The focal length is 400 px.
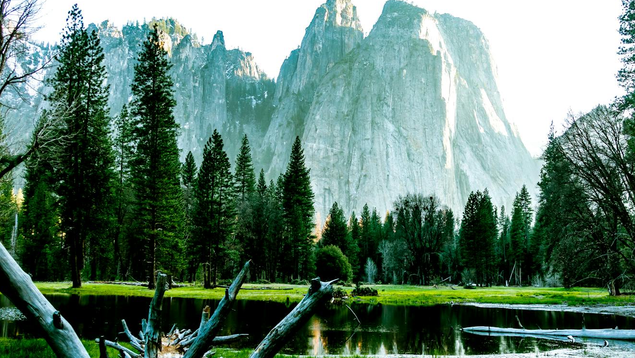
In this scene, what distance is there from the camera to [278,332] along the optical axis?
10.4ft

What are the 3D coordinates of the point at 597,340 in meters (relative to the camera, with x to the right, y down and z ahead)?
(9.55, 5.50, 13.15)

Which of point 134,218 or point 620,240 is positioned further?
point 134,218

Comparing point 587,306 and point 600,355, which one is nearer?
point 600,355

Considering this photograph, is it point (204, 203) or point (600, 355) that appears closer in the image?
point (600, 355)

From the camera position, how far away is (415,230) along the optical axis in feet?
216

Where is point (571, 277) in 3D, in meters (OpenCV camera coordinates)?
(19.30, 7.49, 29.35)

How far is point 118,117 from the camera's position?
191ft

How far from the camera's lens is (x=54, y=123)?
64.4 ft

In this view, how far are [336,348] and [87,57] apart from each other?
3443 centimetres

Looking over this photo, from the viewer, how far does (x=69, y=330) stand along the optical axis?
329 cm

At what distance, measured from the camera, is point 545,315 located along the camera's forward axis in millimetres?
23469

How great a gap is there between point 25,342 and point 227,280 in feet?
131

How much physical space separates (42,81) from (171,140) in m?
20.3

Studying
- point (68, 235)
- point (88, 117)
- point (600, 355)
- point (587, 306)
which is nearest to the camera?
point (600, 355)

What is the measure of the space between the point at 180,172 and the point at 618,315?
42827 millimetres

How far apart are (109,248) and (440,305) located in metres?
47.1

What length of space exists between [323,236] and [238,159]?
2037 cm

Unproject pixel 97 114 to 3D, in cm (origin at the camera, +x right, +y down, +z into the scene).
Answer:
(-2026, -597, 3913)

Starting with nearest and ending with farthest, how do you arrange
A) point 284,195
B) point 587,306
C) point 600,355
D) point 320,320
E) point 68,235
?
point 600,355 < point 320,320 < point 587,306 < point 68,235 < point 284,195

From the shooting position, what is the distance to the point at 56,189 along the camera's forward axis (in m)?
38.8

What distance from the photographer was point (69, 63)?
3495cm

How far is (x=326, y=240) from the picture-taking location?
7012cm
